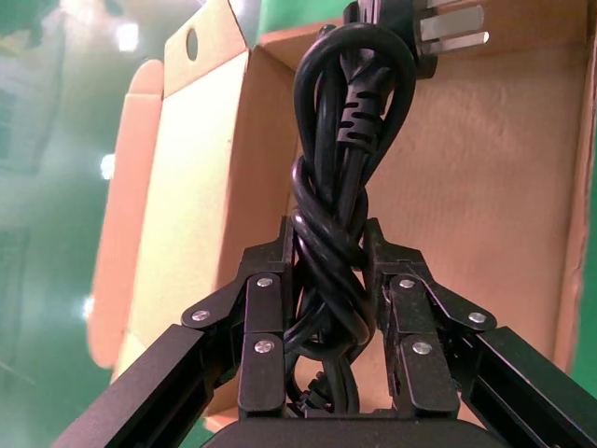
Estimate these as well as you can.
* **pixel 447,259 depth from viewpoint:** 22.6 cm.
* **pixel 498,266 depth from viewpoint:** 21.1 cm.
* **distance from camera to pixel 511,383:** 9.1 cm.
* **farther of pixel 475,391 and pixel 477,295:** Pixel 477,295.
* **pixel 454,344 depth estimate:** 11.0 cm.
